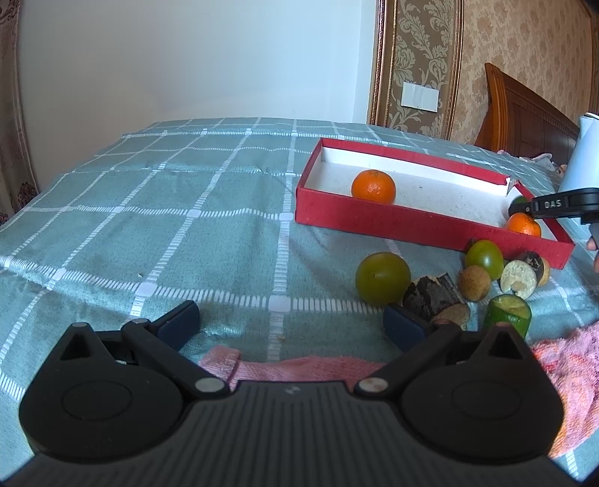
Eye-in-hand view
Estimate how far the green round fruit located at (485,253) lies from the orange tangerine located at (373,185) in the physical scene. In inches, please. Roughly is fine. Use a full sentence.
The orange tangerine located at (373,185) and the green round fruit located at (485,253) are 5 inches apart.
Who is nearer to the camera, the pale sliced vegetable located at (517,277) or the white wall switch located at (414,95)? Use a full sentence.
Looking at the pale sliced vegetable located at (517,277) and the white wall switch located at (414,95), what sits nearer the lens is the pale sliced vegetable.
